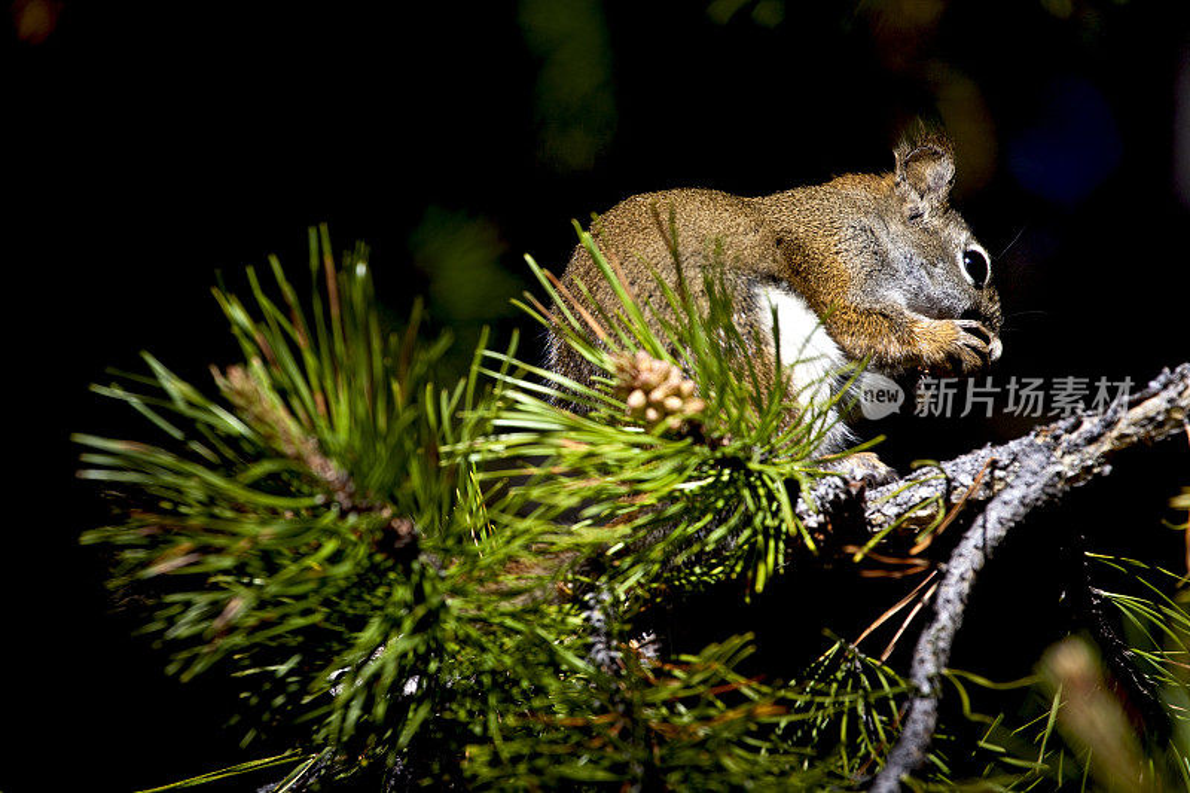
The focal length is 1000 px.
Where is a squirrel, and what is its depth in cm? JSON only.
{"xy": [818, 273], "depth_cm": 30.9}
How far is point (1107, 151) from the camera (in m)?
0.320
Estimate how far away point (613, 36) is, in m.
0.306
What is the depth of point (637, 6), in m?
0.307
